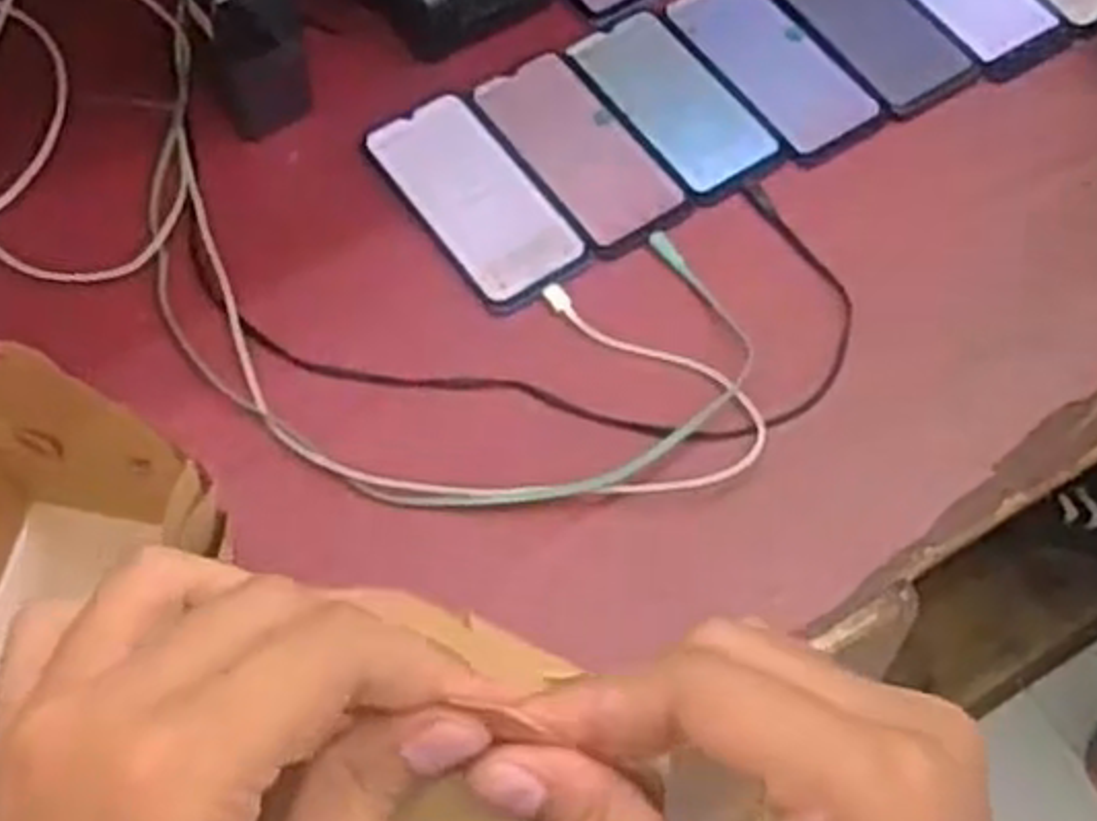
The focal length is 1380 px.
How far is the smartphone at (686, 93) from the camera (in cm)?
93.7
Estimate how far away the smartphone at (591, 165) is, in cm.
91.5
